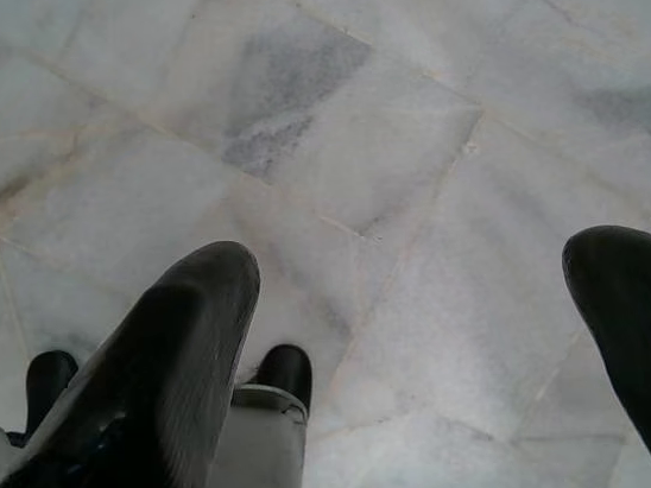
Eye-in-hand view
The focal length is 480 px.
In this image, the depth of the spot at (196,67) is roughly 680mm.
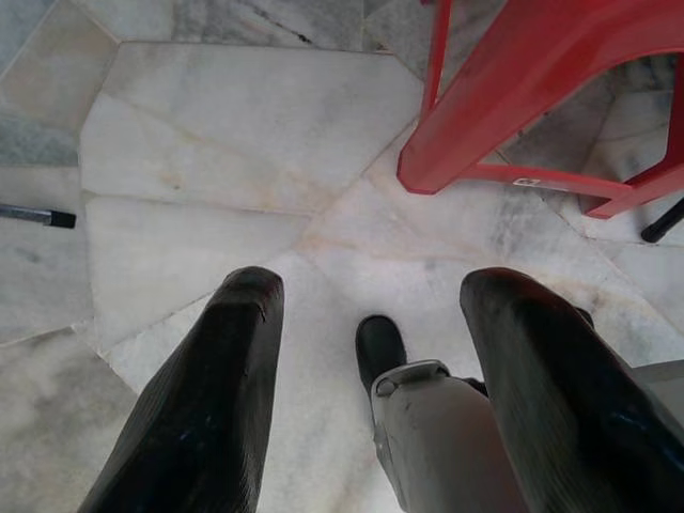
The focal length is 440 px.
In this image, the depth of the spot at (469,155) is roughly 475mm.
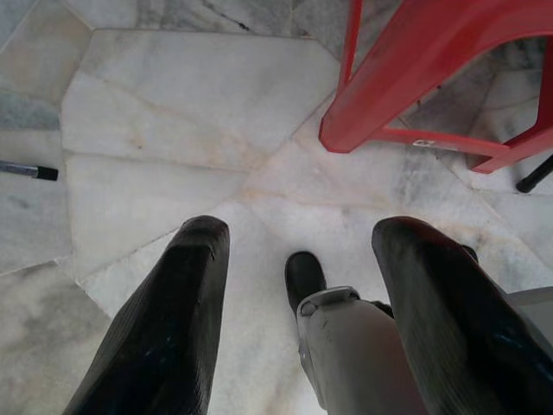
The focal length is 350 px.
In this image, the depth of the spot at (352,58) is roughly 540mm.
